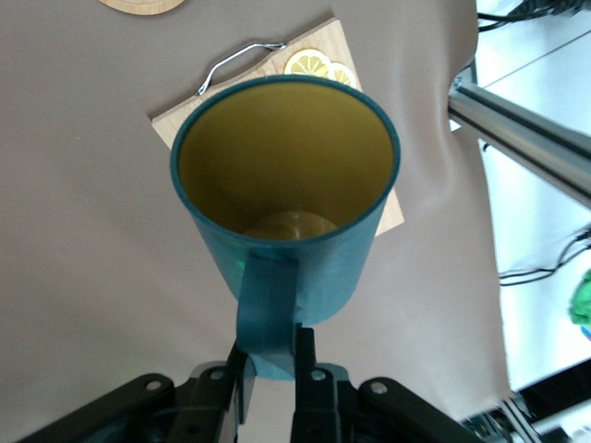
What is the depth value of the surface at column 272, row 113? In centimeters, please. Number only.
=> 16.7
which is deeper the surface at column 273, row 105 or the surface at column 90, row 206
=> surface at column 90, row 206
Estimate how far from the lens the surface at column 397, row 341 is. In centimeters, please. Number only.
=> 83.1
